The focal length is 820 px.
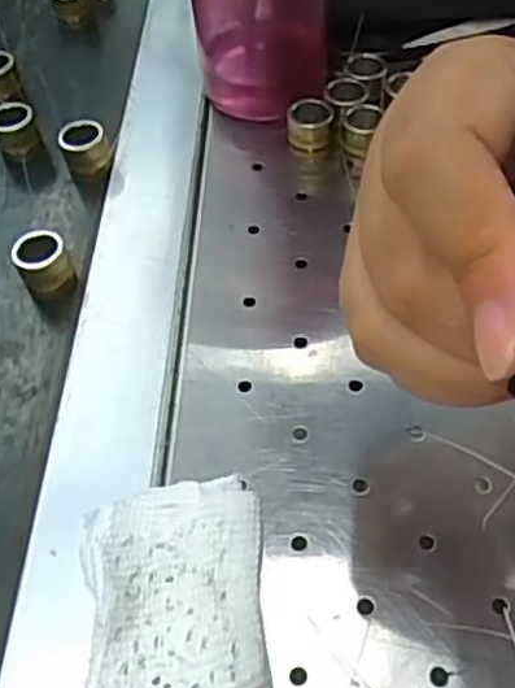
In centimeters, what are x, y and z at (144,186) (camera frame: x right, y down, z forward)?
(-4.9, -6.9, 35.8)

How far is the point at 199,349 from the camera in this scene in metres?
0.302

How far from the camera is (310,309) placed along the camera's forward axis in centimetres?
30.9

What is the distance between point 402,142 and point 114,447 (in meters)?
0.159

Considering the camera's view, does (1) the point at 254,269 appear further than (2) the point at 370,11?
No

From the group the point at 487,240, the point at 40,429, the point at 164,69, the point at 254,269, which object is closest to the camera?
the point at 487,240

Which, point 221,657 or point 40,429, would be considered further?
point 40,429

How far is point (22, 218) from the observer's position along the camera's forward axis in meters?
0.360

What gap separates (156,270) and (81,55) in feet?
0.629

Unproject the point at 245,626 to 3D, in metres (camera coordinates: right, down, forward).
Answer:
(-0.003, 0.079, 0.231)

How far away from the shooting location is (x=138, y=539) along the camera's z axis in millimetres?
250

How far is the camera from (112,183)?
37.0cm

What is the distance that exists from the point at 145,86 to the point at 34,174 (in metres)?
0.071

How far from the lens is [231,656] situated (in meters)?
0.226

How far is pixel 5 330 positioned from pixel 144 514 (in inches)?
4.22

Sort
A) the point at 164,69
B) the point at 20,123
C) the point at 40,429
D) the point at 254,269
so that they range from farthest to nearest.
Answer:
the point at 164,69, the point at 20,123, the point at 254,269, the point at 40,429

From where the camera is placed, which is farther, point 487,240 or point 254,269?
point 254,269

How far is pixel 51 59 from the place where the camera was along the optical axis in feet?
1.461

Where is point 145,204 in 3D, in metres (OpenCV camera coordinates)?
(-0.047, -0.060, 0.350)

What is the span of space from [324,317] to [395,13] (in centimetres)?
19.1

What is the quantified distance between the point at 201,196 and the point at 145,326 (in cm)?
7.1

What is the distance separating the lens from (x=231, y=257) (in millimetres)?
329

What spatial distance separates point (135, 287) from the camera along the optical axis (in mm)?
320
